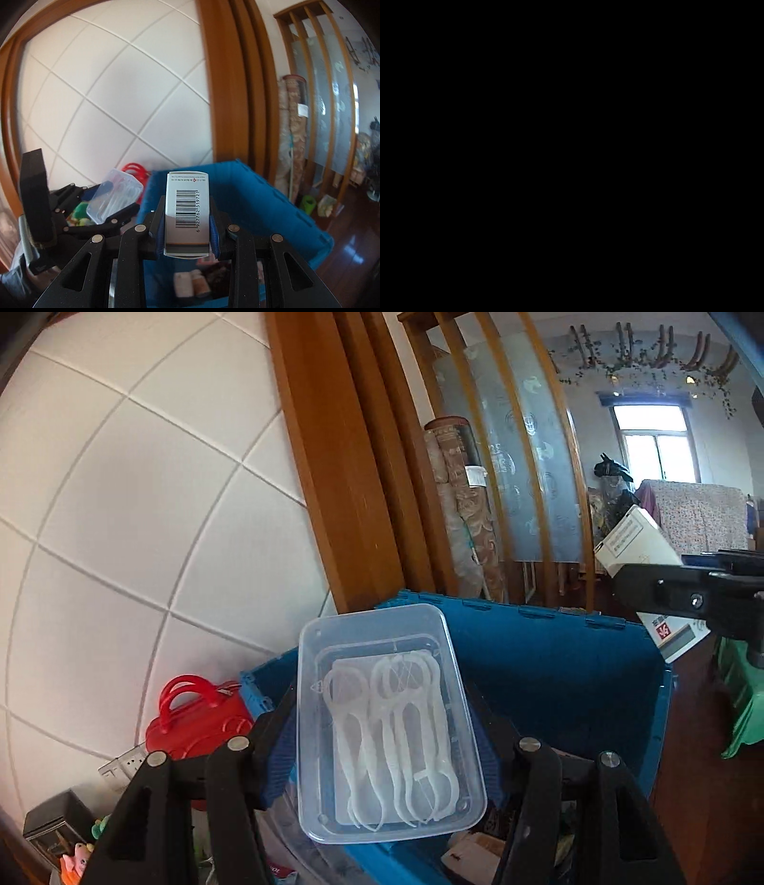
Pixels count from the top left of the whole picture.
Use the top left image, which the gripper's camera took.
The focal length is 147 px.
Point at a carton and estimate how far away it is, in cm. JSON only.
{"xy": [187, 213], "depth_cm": 9.2}
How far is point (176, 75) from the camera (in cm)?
75.0
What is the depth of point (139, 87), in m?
0.723
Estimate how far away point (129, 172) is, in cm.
79.1
